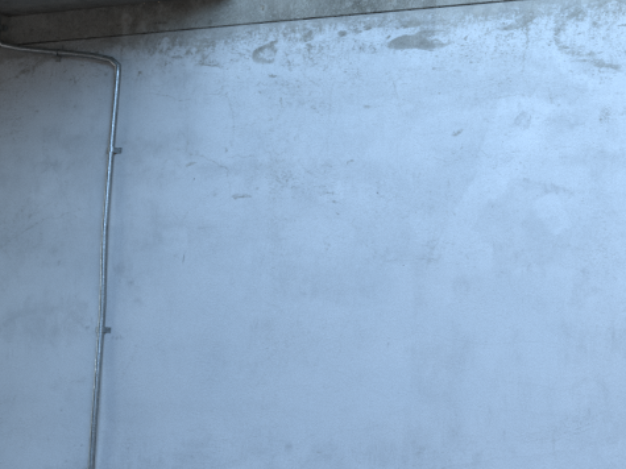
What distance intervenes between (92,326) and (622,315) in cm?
204

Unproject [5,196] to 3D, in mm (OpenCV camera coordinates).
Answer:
(-1248, -155, 4839)

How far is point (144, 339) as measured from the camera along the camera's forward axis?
448 cm

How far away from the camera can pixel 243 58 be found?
4.42 meters

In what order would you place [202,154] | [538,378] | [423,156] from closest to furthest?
[538,378]
[423,156]
[202,154]

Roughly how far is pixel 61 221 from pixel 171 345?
722mm

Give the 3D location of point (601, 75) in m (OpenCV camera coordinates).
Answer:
(0.96, -0.53, 3.81)

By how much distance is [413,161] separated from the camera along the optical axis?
13.4 feet

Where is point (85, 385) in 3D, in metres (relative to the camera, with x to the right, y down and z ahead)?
(-0.87, 0.58, 4.57)

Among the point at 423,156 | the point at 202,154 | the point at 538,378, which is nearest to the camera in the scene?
the point at 538,378

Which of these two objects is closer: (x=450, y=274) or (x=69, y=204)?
(x=450, y=274)

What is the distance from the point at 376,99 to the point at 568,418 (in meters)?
1.30

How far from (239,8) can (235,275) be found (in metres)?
1.02

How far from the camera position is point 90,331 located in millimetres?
4586

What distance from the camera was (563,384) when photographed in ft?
12.3

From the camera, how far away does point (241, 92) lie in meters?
4.40

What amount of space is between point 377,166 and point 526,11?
748 millimetres

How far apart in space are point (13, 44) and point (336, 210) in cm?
167

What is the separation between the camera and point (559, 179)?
151 inches

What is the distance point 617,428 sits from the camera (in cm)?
367

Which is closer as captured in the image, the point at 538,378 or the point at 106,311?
the point at 538,378

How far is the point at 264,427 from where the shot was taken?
4.21 meters

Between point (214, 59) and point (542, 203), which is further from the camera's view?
point (214, 59)
